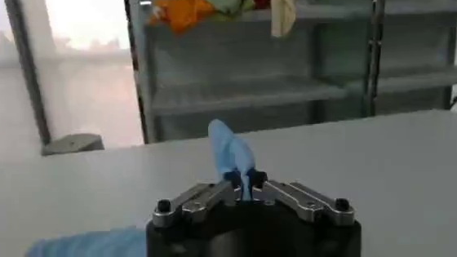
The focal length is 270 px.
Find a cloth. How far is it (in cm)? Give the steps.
Location: (282, 0)
Opposite edges: (272, 14), (295, 14)
Size in pixels = 295 - 272 = 23 px
Actual size ~ 9.7 cm
Distance = focal length * actual size / size in pixels = 270 * 9.7 / 23 = 113.9 cm
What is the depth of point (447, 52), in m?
1.728
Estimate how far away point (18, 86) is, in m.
1.559
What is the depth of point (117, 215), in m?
0.356
